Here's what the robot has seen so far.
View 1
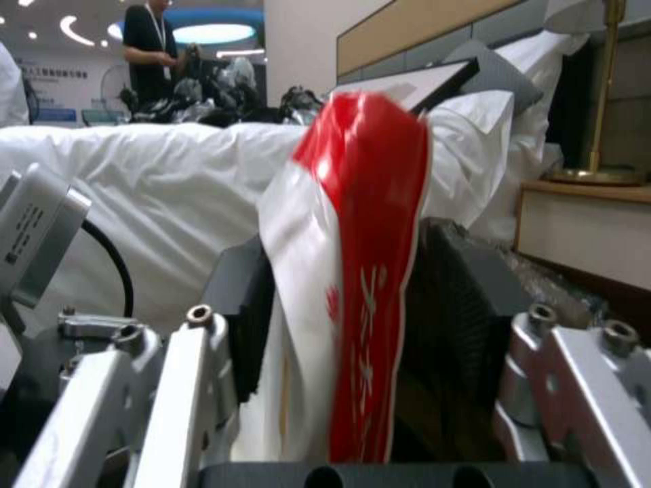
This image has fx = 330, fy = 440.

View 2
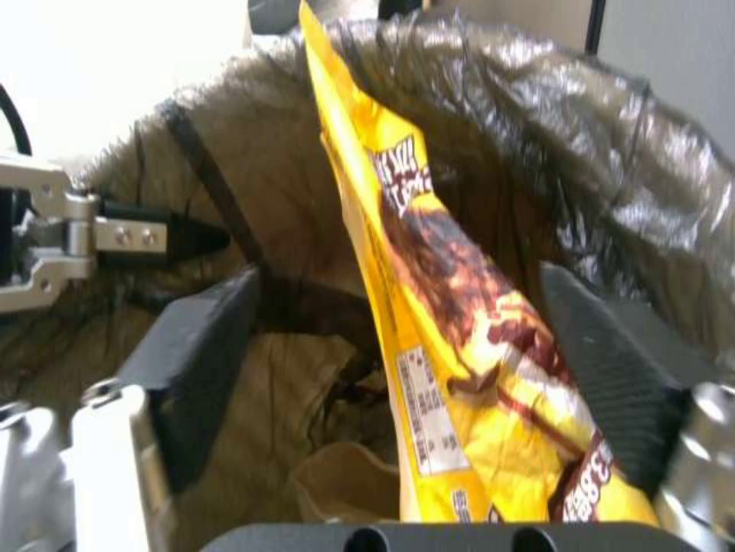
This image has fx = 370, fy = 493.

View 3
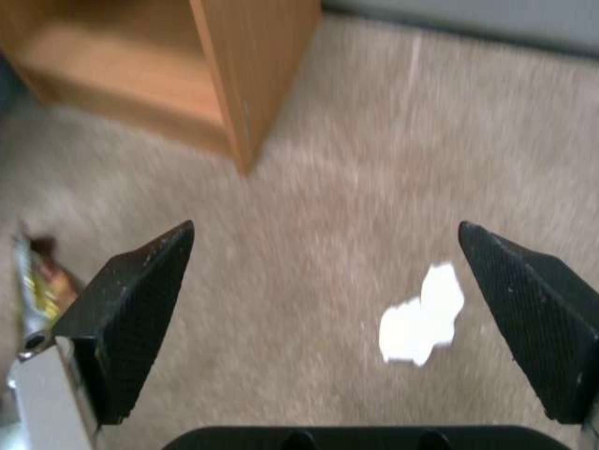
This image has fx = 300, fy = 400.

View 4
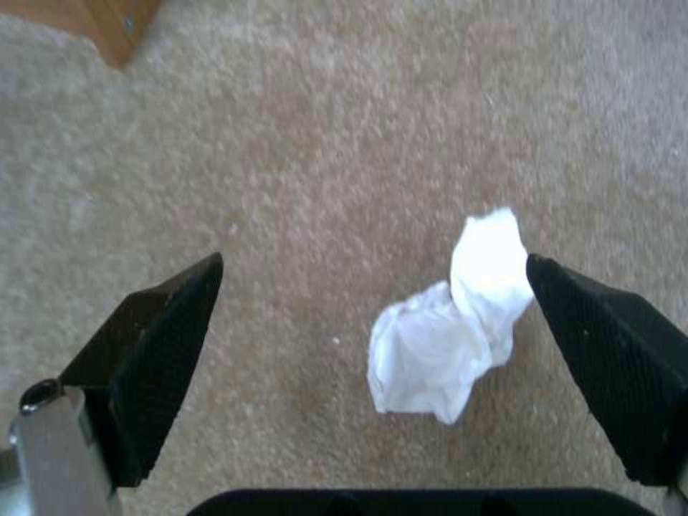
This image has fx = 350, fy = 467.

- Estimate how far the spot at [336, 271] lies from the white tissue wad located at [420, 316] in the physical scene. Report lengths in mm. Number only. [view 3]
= 97
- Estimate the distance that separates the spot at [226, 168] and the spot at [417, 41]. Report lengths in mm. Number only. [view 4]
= 160
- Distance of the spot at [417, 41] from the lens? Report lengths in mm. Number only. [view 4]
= 267
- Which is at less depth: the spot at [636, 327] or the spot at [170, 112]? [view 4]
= spot at [636, 327]
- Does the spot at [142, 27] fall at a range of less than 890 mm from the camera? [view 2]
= Yes
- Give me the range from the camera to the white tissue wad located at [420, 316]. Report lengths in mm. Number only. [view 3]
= 324
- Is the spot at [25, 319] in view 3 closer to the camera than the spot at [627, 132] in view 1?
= Yes
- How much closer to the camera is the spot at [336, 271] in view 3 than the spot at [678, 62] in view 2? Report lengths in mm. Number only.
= 197
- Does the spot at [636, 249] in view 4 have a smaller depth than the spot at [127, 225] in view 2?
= No
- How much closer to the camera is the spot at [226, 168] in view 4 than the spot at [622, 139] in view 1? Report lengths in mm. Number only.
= 812
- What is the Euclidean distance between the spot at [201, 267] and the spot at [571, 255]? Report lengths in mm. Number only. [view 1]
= 942
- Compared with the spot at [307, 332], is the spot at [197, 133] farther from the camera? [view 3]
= Yes
